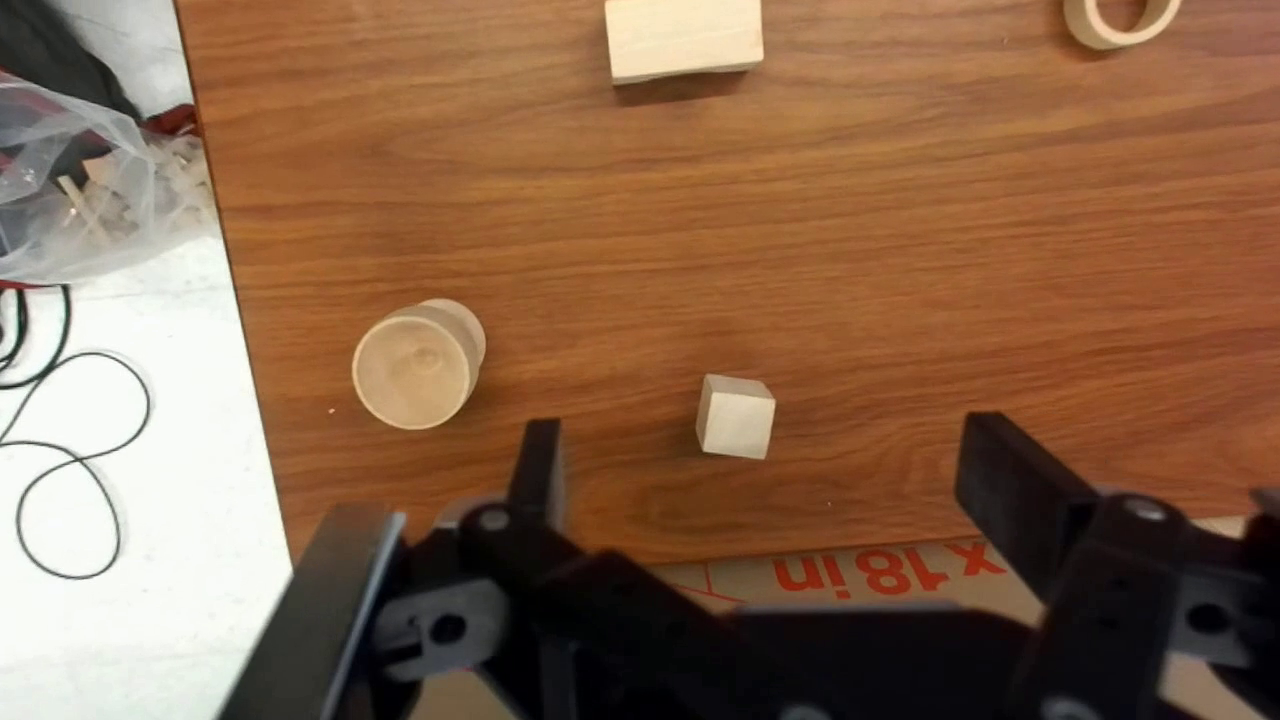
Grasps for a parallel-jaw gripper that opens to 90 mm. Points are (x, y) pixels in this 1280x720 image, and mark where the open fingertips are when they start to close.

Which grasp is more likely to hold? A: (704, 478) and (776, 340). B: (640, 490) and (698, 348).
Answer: A

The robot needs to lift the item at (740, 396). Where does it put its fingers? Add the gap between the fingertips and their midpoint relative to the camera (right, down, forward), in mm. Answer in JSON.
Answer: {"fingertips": [[677, 403], [783, 412]], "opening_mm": 51, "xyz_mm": [43, 23, 350]}

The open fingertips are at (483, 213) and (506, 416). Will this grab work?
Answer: No

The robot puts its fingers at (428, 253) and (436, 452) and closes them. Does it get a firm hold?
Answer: Yes

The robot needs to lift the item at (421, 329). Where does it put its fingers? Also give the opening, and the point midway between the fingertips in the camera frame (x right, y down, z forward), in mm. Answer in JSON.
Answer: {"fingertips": [[375, 297], [486, 412]], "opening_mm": 69, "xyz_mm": [-92, -2, 322]}

